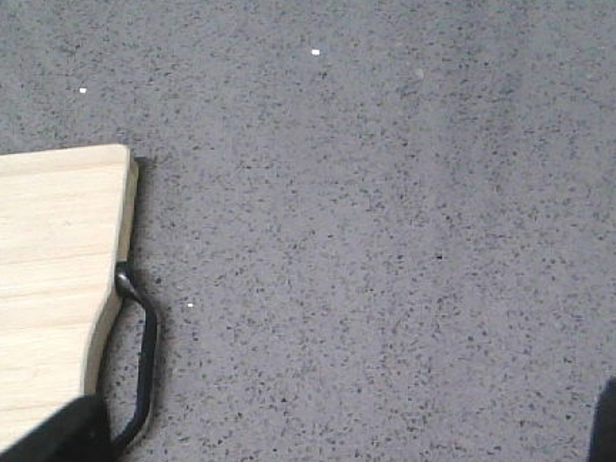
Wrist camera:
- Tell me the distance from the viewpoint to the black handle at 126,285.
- 0.353 m
